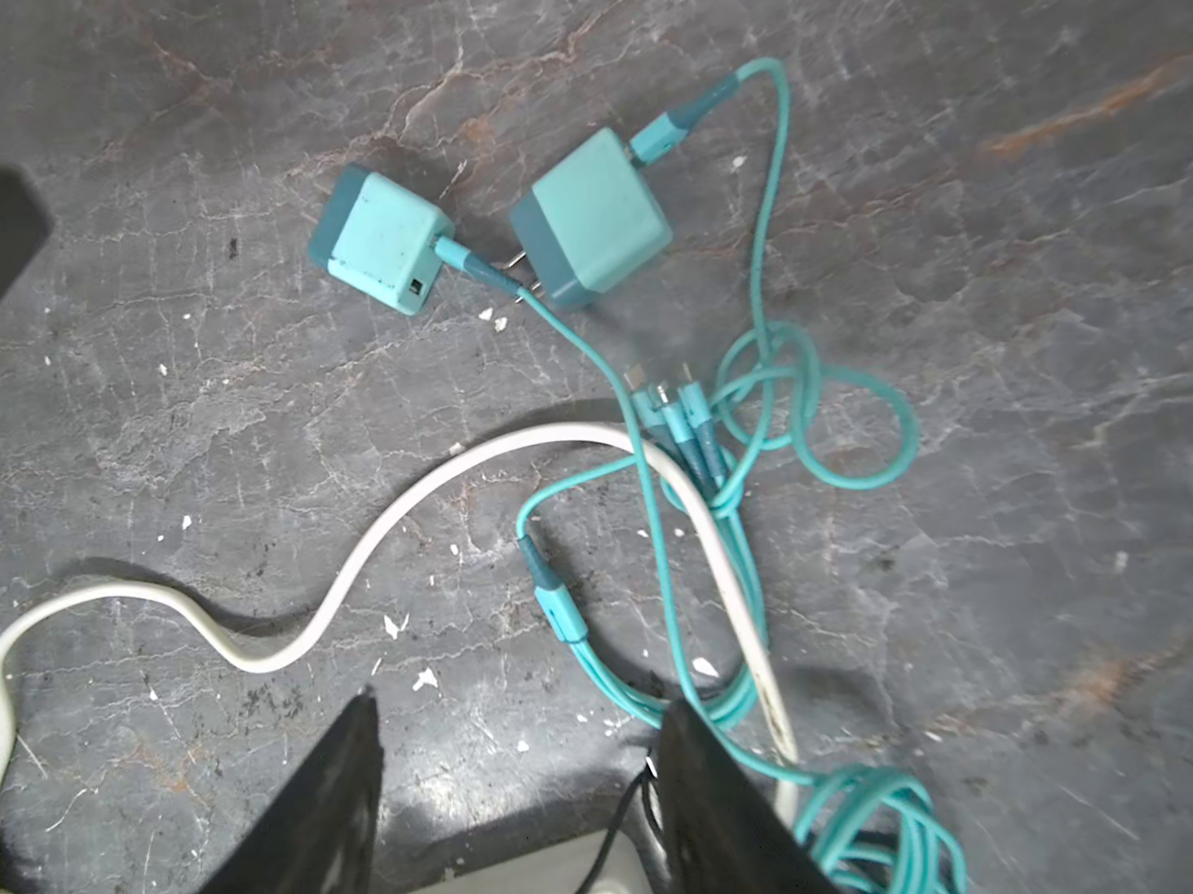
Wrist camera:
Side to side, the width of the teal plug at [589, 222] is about 5 cm.
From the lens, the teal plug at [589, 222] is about 19 cm away.
